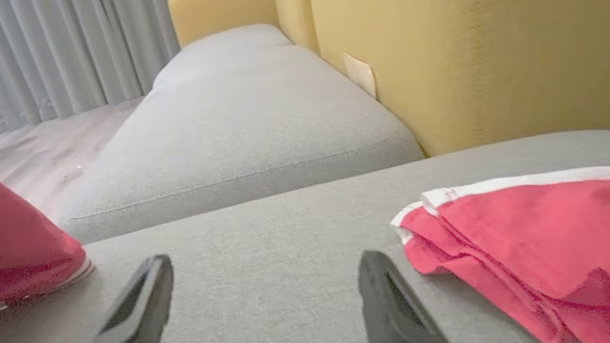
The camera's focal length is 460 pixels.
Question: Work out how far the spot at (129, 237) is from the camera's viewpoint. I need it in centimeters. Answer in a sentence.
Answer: The z-distance from the camera to the spot at (129, 237) is 42.4 cm.

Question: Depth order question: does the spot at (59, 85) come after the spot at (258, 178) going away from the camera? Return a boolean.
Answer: true

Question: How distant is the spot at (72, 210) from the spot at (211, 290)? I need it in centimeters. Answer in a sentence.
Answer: The real-world distance between the spot at (211, 290) and the spot at (72, 210) is approximately 44.5 cm.

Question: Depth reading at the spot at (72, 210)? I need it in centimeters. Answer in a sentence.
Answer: The spot at (72, 210) lies at roughly 64.9 cm from the camera.

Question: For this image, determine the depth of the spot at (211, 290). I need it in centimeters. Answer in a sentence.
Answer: From the look of it, the spot at (211, 290) is 30.2 cm from the camera.

